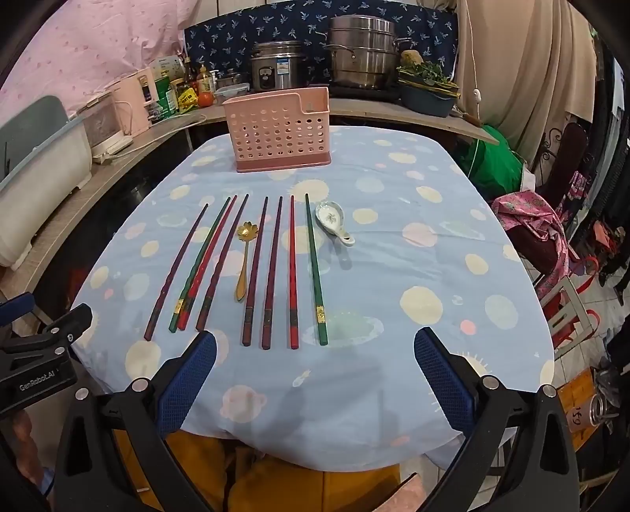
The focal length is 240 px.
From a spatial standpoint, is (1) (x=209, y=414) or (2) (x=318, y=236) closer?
(1) (x=209, y=414)

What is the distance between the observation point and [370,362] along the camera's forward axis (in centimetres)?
19.9

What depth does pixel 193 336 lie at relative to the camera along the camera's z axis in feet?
0.719

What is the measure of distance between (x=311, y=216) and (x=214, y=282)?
0.514 feet

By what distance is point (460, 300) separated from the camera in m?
0.234

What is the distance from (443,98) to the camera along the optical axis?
613 millimetres

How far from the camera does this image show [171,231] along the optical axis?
331 millimetres

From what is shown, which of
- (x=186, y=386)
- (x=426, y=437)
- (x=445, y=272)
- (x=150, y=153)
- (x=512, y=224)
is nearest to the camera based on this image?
(x=186, y=386)

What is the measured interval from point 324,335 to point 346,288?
5.8 cm

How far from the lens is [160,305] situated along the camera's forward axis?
9.57 inches

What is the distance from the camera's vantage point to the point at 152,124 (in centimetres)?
65.6

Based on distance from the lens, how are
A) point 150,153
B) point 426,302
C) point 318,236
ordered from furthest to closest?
point 150,153, point 318,236, point 426,302

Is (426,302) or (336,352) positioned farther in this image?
(426,302)

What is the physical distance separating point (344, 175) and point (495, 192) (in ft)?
2.649

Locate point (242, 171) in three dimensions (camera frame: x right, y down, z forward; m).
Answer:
(-0.145, -0.182, 0.440)

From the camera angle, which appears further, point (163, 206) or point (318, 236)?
point (163, 206)

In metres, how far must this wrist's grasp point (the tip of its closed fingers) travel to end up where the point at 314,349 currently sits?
0.090

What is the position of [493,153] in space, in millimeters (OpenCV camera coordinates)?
(716, -449, 722)

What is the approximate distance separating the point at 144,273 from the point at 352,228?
0.962ft

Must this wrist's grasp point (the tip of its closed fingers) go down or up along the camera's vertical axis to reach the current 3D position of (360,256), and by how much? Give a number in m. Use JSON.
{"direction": "up", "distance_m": 0.045}

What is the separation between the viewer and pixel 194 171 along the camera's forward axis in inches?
18.46

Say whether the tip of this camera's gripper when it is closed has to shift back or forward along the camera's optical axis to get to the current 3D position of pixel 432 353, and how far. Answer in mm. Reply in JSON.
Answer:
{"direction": "back", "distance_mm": 40}

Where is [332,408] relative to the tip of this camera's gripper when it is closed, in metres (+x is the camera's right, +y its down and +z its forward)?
(0.012, 0.081, 0.045)

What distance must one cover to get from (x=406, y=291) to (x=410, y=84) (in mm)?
788

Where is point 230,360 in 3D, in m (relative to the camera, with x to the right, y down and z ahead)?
(-0.079, 0.088, 0.203)

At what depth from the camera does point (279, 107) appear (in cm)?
34.8

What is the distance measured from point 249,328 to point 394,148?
49.4cm
